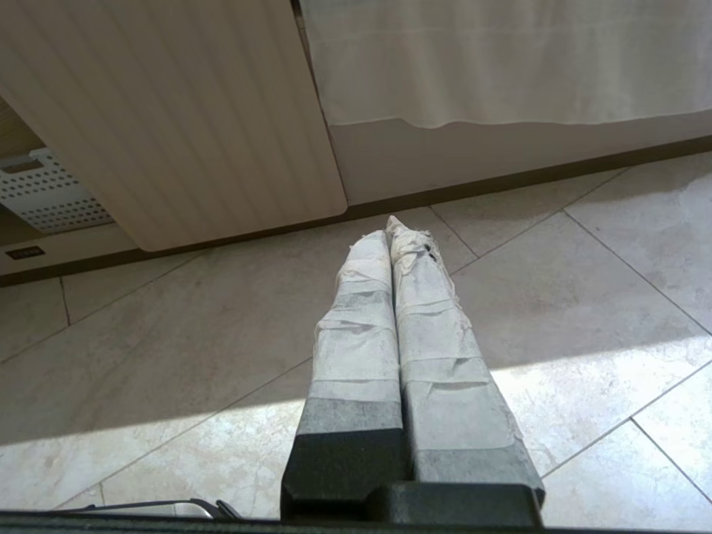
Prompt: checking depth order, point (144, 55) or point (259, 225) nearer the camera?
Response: point (144, 55)

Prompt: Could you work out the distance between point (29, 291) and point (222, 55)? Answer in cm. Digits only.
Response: 71.1

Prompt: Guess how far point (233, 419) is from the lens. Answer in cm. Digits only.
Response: 73.1

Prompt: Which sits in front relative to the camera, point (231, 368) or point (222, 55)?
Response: point (222, 55)

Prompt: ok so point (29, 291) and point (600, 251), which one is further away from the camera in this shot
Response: point (29, 291)

